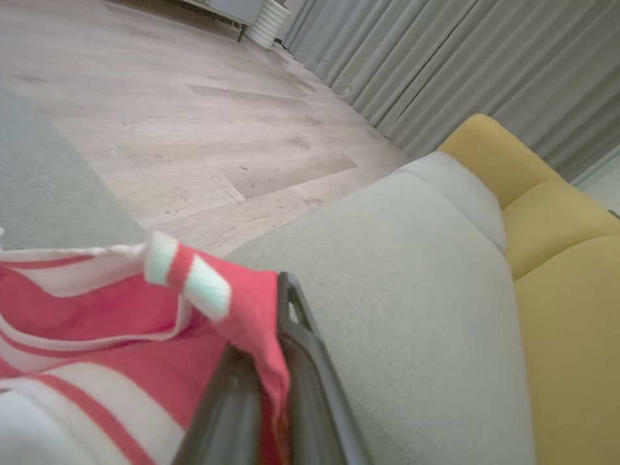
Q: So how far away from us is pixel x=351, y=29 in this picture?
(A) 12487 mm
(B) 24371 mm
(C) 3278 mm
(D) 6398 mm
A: C
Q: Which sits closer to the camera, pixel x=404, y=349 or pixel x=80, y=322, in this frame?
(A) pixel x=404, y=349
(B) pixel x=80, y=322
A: B
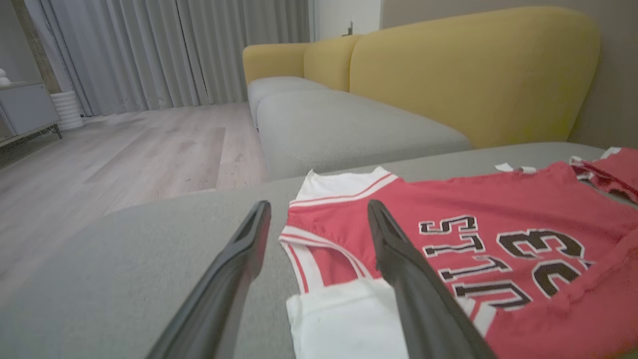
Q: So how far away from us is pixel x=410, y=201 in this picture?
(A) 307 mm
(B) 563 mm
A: A
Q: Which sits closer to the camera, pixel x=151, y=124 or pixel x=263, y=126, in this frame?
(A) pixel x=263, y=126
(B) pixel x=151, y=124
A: A
